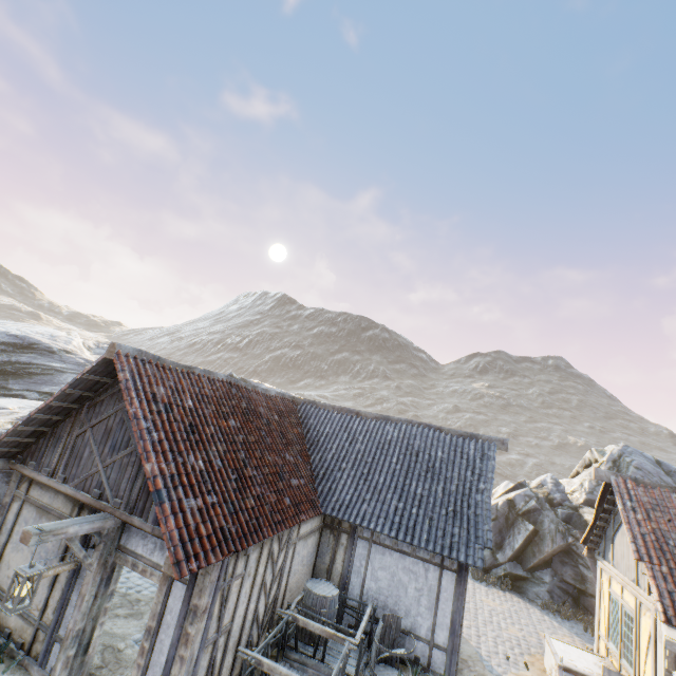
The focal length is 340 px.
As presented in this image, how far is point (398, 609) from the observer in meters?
9.09

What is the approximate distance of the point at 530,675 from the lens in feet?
30.7

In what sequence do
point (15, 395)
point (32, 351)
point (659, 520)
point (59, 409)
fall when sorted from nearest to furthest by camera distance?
1. point (59, 409)
2. point (659, 520)
3. point (15, 395)
4. point (32, 351)

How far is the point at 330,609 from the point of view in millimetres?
8586

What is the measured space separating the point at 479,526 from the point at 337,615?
4733mm

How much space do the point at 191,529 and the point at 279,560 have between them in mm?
3399

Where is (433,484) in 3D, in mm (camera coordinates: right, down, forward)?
(2806, 4294, 9922)

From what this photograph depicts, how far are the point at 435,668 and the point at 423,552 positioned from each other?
2509 mm

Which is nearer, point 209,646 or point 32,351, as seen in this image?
point 209,646

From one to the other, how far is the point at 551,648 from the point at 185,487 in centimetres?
1122

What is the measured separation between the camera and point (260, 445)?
8.94 meters

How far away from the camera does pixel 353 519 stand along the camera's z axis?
30.6 feet

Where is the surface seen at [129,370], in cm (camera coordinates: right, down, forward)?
(-406, 63, 657)

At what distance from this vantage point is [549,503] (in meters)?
17.1

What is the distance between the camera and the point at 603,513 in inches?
428

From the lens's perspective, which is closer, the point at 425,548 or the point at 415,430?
the point at 425,548

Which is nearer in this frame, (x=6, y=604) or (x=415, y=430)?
(x=6, y=604)

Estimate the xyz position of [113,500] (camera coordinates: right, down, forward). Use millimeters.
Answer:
(-4223, 3051, 6359)

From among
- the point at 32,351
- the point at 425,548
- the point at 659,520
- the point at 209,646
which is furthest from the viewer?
the point at 32,351

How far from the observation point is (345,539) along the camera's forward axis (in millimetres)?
10031

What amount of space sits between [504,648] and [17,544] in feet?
44.0

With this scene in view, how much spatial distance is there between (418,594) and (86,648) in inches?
292

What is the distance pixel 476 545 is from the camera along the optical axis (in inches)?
332
